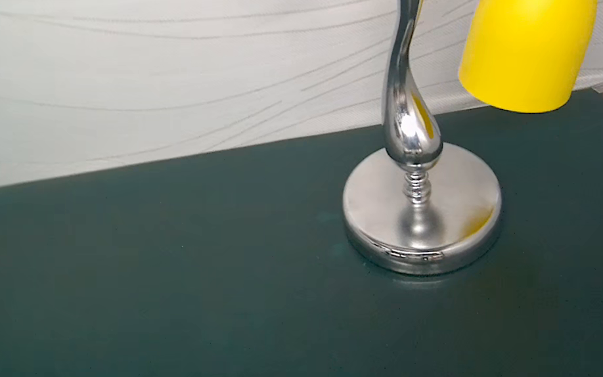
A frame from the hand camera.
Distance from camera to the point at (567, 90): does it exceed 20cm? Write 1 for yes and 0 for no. 1
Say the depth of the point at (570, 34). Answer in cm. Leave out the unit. 30.7
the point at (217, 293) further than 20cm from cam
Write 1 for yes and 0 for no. 1
